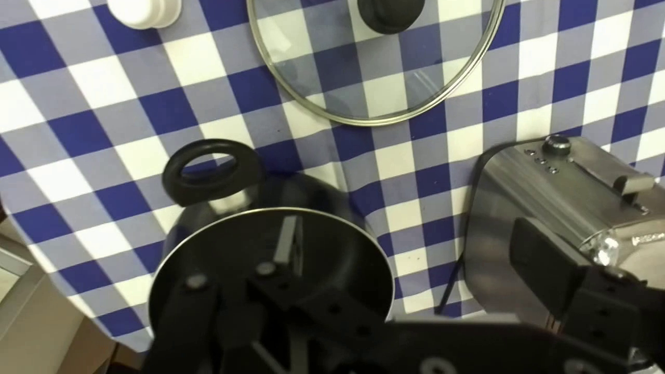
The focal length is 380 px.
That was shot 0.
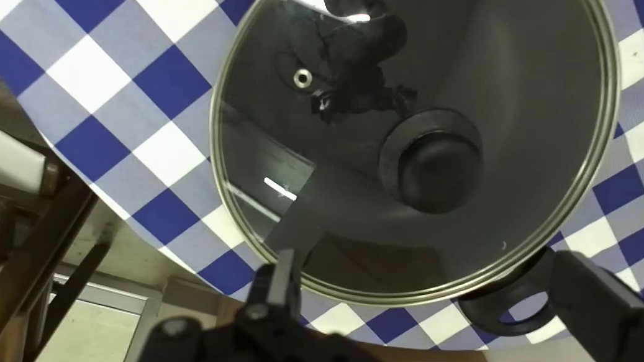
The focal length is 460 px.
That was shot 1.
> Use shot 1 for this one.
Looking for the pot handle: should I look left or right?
right
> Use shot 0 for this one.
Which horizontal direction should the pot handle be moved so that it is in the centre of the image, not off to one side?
right
